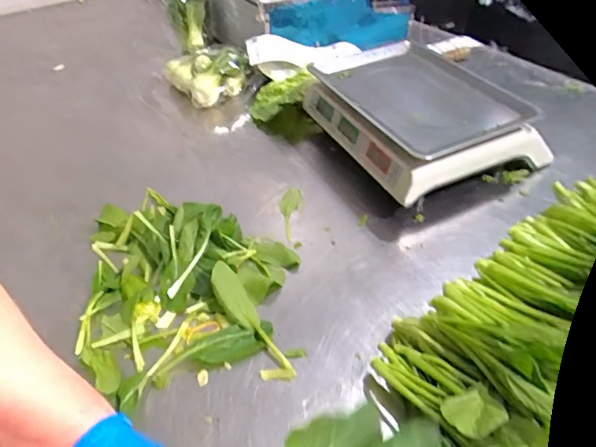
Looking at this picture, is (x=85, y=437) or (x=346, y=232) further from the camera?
(x=346, y=232)

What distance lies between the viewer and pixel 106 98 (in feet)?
3.561

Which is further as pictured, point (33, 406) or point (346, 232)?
point (346, 232)

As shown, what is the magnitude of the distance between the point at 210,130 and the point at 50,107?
461 millimetres

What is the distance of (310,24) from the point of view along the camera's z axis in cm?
105.4

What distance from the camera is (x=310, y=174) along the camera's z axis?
2.584 feet

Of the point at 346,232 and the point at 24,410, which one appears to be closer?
the point at 24,410

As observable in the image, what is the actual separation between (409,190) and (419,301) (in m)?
0.166

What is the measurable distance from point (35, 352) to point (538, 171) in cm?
76.5

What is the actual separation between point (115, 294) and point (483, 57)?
37.90 inches

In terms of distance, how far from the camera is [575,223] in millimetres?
615

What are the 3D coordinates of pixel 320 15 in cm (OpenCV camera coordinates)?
(4.9, -46.0, 100.8)

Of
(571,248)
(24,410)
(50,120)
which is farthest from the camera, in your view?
(50,120)

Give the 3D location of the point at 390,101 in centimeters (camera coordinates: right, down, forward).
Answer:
(15.6, -20.5, 76.9)

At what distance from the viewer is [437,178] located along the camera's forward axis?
0.662 meters

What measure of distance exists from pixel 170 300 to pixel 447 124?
0.478 m

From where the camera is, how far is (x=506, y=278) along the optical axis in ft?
1.781

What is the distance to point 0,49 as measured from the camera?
1.275m

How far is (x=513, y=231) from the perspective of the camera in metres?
0.600

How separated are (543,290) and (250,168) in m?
0.493

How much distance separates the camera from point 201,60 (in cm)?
92.9

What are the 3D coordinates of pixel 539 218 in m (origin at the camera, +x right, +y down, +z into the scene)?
(0.333, -0.007, 0.629)

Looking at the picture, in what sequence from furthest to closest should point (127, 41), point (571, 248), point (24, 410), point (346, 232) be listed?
point (127, 41)
point (346, 232)
point (571, 248)
point (24, 410)
